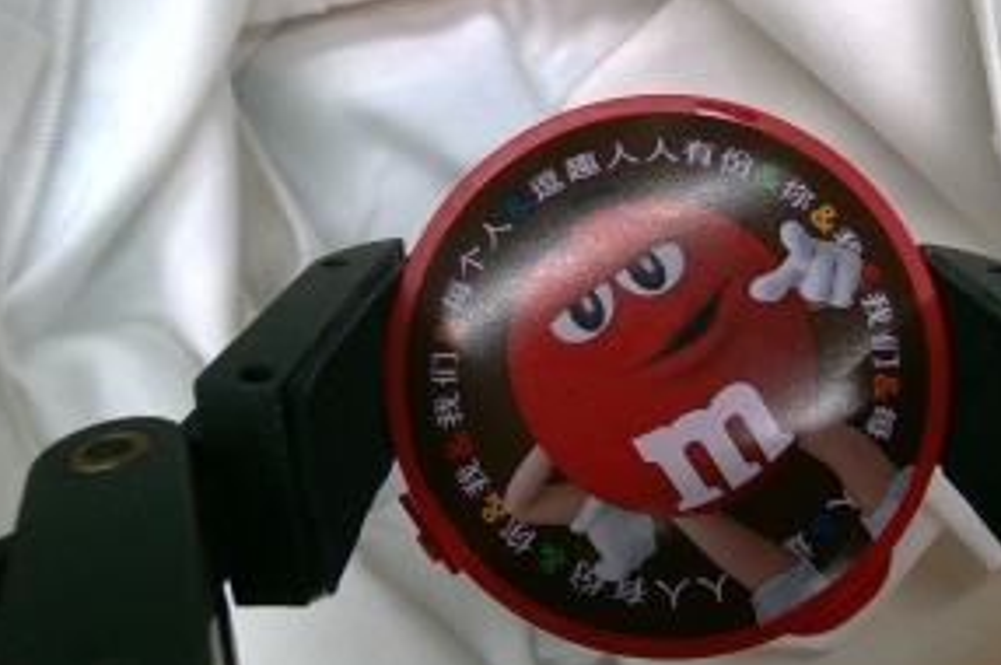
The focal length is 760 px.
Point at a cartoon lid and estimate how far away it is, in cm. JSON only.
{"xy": [666, 390], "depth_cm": 7.7}
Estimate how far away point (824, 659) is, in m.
0.179
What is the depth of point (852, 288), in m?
0.078
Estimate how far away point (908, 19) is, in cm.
16.5
